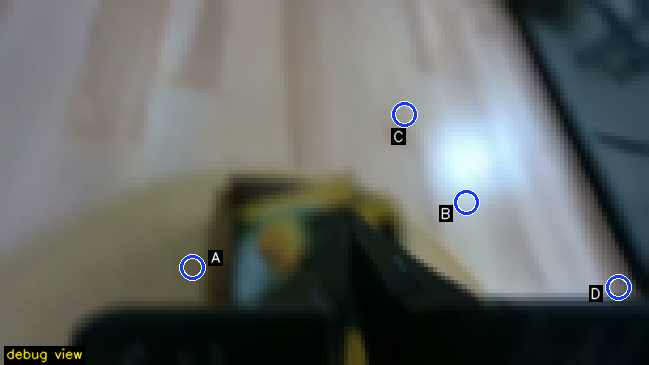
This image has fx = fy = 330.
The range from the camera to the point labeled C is 0.308 meters.
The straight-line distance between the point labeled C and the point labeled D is 0.272 meters.
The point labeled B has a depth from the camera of 0.291 meters.
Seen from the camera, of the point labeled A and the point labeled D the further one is the point labeled D.
